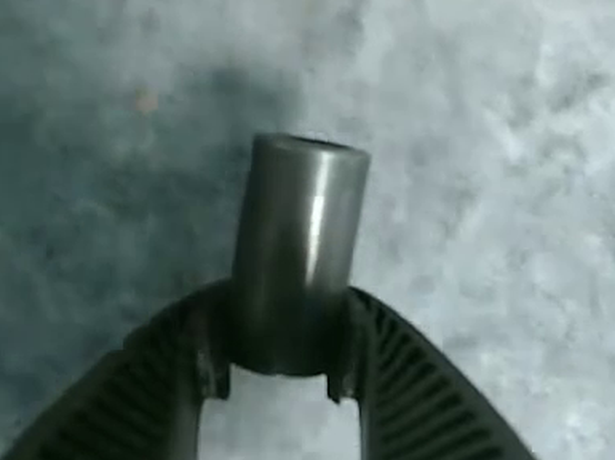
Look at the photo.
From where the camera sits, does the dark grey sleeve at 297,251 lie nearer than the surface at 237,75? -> yes
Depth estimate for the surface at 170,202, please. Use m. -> about 0.136 meters
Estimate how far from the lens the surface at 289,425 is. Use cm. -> about 13.8 centimeters
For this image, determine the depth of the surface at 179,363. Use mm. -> about 107 millimeters
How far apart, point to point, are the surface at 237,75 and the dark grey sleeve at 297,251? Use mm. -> about 47 millimeters
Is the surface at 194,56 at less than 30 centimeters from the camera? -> yes
